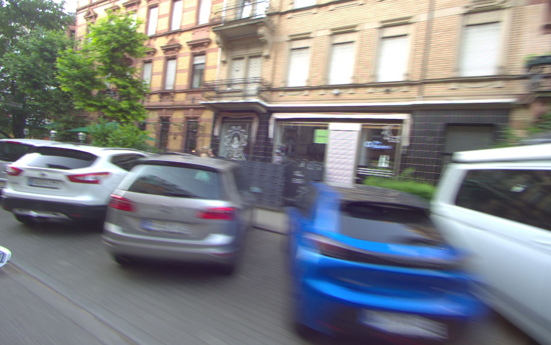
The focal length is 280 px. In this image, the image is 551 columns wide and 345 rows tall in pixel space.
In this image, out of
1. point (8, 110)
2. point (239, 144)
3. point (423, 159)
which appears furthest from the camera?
point (8, 110)

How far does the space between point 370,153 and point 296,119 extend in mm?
3886

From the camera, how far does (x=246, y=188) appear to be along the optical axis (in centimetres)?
537

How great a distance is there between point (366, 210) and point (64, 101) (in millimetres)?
21172

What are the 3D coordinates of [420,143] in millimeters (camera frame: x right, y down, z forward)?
(5343, -1318, 10512)

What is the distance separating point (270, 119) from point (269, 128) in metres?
0.43

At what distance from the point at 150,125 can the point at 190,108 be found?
385 centimetres

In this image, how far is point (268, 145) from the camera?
45.7 feet

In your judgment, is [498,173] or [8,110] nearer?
[498,173]

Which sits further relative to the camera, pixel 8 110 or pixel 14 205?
pixel 8 110

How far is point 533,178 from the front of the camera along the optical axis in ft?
9.95

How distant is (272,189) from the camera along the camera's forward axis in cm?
948

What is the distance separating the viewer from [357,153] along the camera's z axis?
38.7 feet

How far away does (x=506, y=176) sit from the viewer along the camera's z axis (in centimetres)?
345

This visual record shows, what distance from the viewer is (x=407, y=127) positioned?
1070 cm

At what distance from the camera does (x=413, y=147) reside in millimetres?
10622

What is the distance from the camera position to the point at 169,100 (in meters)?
17.8

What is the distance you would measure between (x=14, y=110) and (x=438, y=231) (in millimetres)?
25317

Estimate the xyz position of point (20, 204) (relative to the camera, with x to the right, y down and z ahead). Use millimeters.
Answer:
(-4231, 379, 4670)

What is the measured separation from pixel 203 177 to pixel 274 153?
10.3 meters

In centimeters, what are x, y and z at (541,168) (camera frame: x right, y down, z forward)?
(281, -12, 300)

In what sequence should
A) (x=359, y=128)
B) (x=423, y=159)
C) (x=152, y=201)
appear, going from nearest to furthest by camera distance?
(x=152, y=201) → (x=423, y=159) → (x=359, y=128)

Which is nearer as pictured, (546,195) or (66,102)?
(546,195)
